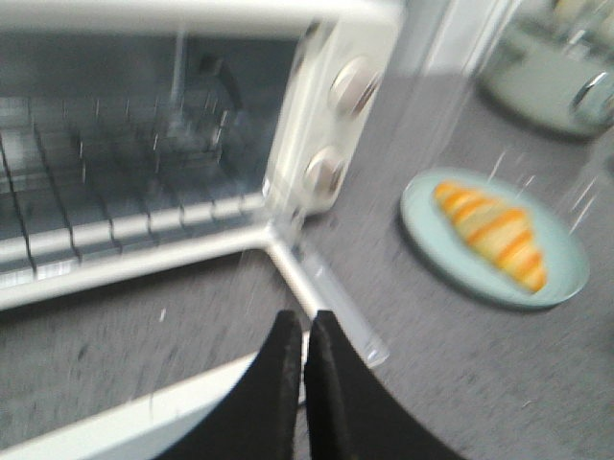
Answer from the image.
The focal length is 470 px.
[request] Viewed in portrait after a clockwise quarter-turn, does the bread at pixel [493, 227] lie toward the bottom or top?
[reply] bottom
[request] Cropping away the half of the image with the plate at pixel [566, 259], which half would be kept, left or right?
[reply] left
